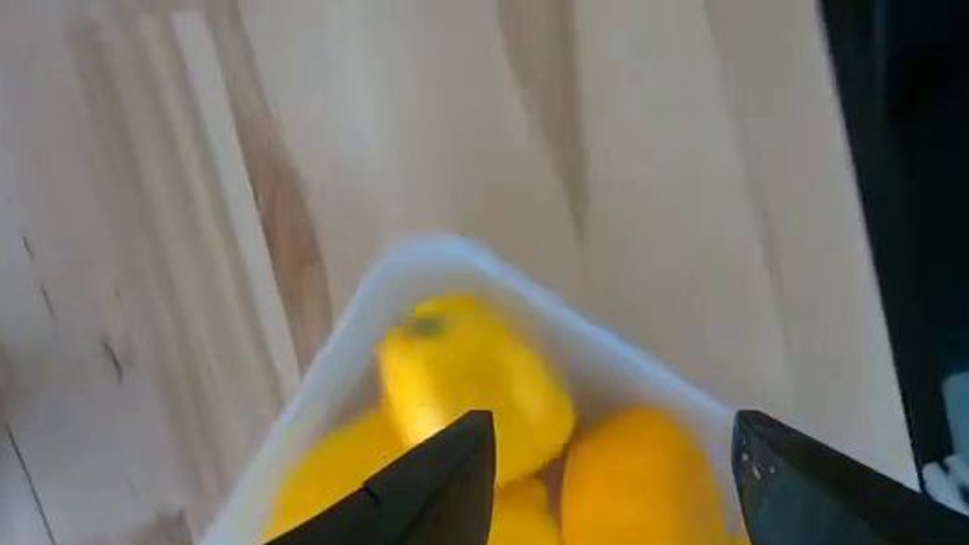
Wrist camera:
**Does the yellow lemons at (471, 387) lie on the left-hand or right-hand side of the gripper?
Options: right | left**
left

**Tool tip moves 2.7 centimeters along its heading. Still short of the yellow lemons at (471, 387) afterwards?
Options: Yes | No**
Yes

